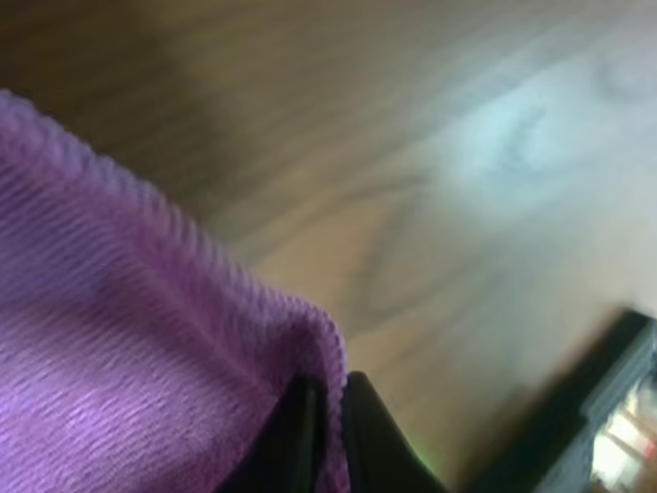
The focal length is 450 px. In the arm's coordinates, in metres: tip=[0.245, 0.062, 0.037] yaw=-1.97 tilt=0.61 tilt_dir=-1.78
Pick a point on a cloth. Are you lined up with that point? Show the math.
Cloth: pixel (97, 354)
Going straight down, the gripper lands at: (226, 314)
Error right in the picture ≈ -0.037 m
Error up in the picture ≈ 0.005 m (measured parallel to the ground, though from here the point appears below the landing spot)
Picture right, in the arm's axes = (cos(yaw), sin(yaw)) = (cos(-1.97), sin(-1.97)) = (-0.389, -0.921)
Picture up, in the arm's axes = (-sin(yaw), cos(yaw)) = (0.921, -0.389)
Move = error right * picture right + error up * picture up = -0.037 * (-0.389, -0.921) + 0.005 * (0.921, -0.389) = (0.019, 0.032) m
New position = tip + move = (0.245, 0.062) + (0.019, 0.032) = (0.264, 0.094) m
Length of the move = sqrt(0.019^2 + 0.032^2) = 0.037 m
Lined up (within 0.02 m)? 0.037 >= 0.02, so no
